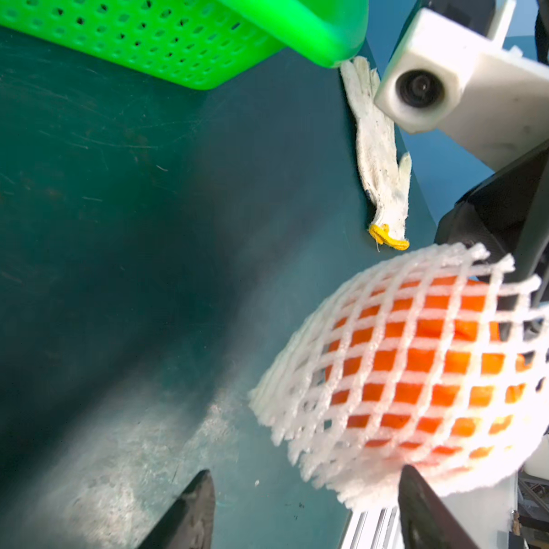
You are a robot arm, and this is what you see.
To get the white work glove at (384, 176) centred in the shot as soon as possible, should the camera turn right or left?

right

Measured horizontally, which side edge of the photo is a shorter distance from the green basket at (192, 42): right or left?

left

